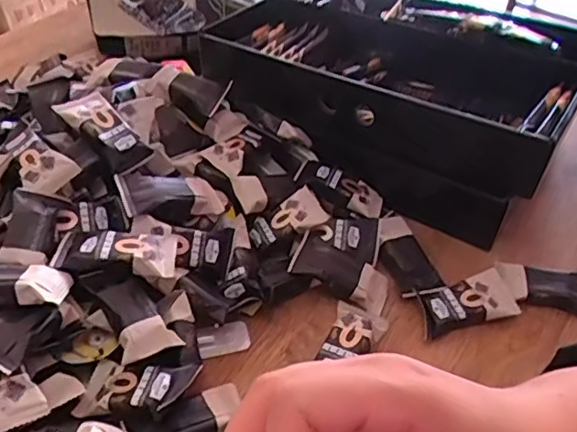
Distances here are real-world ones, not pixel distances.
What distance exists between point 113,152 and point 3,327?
0.146 m

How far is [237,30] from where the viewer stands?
620 millimetres

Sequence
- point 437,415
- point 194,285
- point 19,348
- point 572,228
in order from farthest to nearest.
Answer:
point 572,228 → point 194,285 → point 19,348 → point 437,415

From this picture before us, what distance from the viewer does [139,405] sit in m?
0.331

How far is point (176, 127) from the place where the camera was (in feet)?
1.599

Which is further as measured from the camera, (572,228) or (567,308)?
(572,228)

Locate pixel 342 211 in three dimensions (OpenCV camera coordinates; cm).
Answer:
(4.6, -0.3, 48.2)

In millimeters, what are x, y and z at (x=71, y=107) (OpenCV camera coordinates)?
(-164, -82, 431)

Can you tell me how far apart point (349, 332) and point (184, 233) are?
5.30 inches

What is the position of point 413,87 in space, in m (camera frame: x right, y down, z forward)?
(0.117, -0.120, 0.534)

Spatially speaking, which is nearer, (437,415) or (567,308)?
(437,415)

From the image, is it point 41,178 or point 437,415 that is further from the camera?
point 41,178

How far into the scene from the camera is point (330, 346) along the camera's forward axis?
38.6 cm

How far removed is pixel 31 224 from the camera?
370 mm

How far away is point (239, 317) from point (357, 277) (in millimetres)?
92

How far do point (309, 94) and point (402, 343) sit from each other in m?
0.222

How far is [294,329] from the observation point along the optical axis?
0.414 metres

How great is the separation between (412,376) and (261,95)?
37.7 centimetres

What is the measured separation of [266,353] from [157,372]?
8.3cm

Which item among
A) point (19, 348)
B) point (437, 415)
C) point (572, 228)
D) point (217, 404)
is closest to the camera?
point (437, 415)

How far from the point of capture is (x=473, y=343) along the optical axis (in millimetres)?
403

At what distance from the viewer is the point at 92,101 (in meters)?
0.443

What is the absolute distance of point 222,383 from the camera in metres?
0.382
